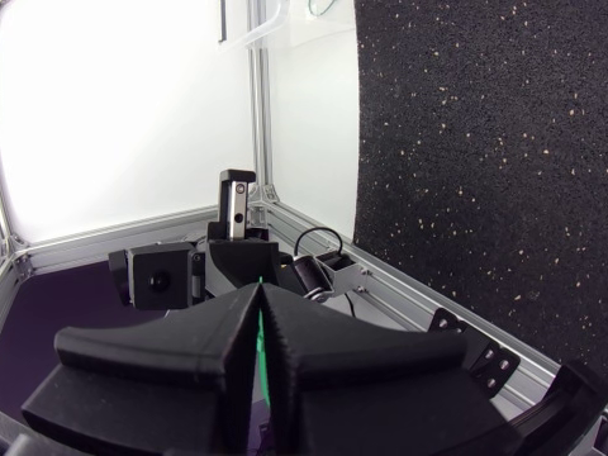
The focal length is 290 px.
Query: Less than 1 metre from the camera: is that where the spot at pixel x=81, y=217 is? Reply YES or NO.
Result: YES
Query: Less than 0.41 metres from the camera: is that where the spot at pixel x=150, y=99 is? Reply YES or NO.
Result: NO
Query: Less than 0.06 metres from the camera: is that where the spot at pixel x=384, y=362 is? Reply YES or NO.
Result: YES
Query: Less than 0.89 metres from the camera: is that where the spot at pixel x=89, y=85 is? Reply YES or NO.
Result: YES
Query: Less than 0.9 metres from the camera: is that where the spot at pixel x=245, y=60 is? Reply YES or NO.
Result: YES
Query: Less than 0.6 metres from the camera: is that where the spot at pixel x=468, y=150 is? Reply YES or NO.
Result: YES
